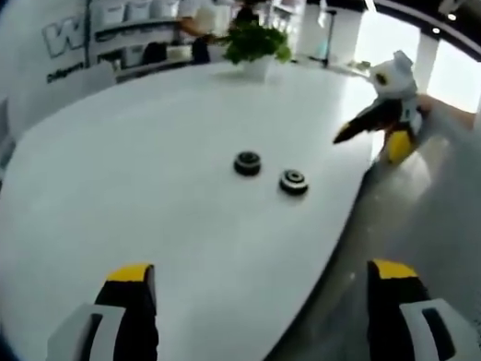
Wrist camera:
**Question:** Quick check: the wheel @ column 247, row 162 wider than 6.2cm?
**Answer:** no

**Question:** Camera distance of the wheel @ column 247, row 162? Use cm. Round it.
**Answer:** 29

